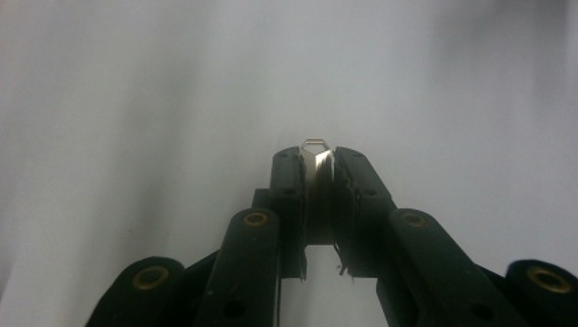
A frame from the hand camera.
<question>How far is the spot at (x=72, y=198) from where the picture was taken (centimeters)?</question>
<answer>13.7 centimeters.</answer>
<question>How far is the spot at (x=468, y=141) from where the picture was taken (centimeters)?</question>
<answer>14.6 centimeters.</answer>
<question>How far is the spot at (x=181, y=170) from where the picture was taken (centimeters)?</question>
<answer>14.0 centimeters.</answer>
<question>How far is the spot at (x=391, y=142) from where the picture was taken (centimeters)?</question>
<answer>14.5 centimeters.</answer>
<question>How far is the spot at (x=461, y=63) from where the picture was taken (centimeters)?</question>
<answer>15.4 centimeters.</answer>
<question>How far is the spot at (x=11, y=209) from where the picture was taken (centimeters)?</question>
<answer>13.5 centimeters.</answer>
